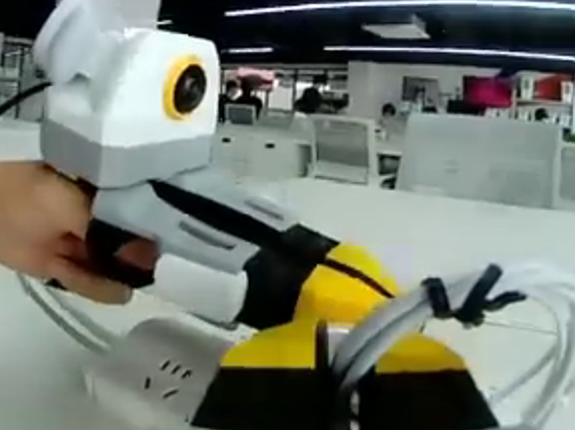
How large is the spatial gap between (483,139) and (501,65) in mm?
3959

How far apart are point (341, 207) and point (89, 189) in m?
0.618

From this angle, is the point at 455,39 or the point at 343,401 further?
the point at 455,39

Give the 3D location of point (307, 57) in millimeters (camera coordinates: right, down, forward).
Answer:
(207, -1813, 4630)

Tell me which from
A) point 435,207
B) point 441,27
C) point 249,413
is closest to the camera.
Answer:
point 249,413

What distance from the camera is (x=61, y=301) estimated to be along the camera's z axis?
30.3 centimetres

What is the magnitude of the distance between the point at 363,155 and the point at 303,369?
2415mm

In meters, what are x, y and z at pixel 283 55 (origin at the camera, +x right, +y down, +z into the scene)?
(-0.076, -1.889, 4.774)

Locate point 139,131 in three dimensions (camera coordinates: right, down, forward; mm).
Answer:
(-63, -33, 168)

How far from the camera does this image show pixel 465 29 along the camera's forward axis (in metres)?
4.220

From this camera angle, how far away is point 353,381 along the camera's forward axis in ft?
0.302

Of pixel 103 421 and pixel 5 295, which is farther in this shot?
pixel 5 295

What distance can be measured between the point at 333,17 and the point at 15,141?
3.836 metres

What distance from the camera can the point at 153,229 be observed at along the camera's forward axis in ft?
0.524

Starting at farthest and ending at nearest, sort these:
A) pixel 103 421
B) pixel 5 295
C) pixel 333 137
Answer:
pixel 333 137, pixel 5 295, pixel 103 421

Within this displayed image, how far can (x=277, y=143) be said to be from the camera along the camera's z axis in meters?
2.737

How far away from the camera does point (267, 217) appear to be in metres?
0.198

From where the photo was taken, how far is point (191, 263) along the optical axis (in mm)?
153

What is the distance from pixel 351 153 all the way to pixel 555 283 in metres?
2.445

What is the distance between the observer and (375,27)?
4.263 metres

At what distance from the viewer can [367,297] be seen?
155 mm

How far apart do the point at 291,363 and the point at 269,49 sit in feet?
17.051

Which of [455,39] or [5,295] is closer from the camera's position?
[5,295]
